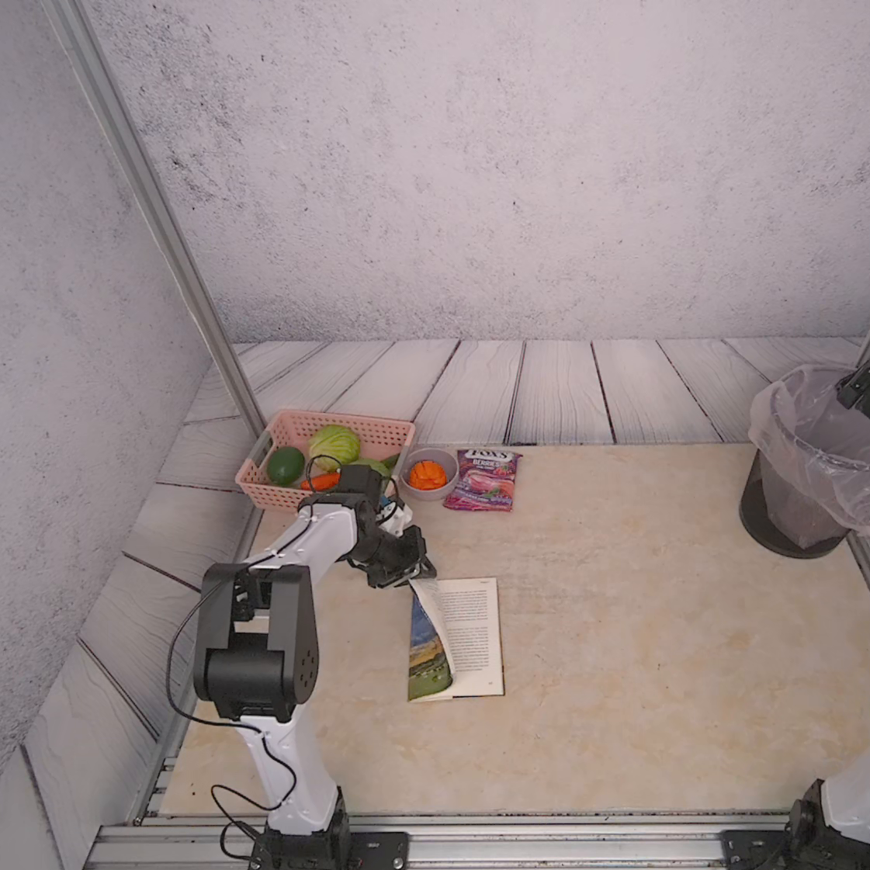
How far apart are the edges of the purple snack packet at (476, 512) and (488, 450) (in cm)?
13.3
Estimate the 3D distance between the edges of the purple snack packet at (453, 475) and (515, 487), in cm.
12.4
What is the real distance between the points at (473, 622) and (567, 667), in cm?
17.0
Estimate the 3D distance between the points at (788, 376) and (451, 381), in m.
0.603
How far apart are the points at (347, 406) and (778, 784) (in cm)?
99.0
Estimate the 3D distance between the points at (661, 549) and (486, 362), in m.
0.479
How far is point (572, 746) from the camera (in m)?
0.847
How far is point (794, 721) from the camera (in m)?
0.869
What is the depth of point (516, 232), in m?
0.935
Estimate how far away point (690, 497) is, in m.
1.151
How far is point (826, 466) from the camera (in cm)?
85.1
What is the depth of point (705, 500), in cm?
114.2
